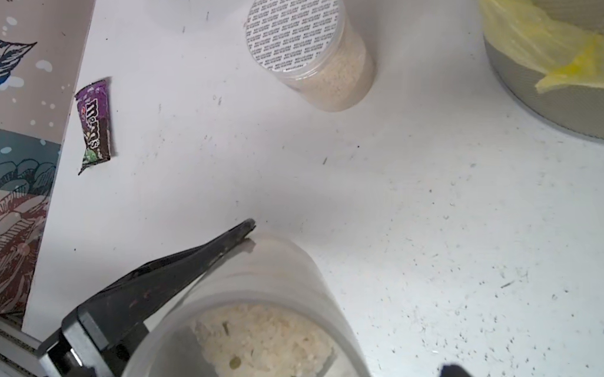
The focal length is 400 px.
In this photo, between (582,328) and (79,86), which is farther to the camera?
(79,86)

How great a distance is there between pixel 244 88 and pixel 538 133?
0.989 ft

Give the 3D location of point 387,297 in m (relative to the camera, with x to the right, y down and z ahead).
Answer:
(0.077, 0.092, 0.382)

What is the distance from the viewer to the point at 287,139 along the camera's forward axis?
0.440 metres

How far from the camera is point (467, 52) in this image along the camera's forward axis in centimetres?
38.0

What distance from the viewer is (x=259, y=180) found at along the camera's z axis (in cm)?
44.7

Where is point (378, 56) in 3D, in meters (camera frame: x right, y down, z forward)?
(0.078, -0.129, 0.411)

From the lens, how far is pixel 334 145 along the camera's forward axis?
16.49 inches

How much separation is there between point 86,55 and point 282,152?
391 mm

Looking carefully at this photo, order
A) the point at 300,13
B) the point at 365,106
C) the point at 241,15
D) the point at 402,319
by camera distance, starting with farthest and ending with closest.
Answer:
the point at 241,15
the point at 365,106
the point at 402,319
the point at 300,13

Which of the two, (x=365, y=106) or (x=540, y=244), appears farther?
(x=365, y=106)

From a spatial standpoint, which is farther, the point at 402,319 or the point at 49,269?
the point at 49,269

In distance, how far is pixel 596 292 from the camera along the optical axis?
32.7 cm

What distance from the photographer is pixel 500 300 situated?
0.349 meters

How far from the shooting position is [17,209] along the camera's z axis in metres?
0.607

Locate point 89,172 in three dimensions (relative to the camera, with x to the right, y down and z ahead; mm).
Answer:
(-313, -23, 556)

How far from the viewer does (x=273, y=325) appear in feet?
0.556

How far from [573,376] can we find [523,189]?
13.4cm

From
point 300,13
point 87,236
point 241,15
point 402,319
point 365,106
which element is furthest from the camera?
point 87,236

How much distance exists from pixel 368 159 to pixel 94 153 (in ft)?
1.248

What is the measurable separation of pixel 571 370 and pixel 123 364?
12.78 inches

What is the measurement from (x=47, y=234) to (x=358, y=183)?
0.479 m

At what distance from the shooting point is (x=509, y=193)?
0.355 meters
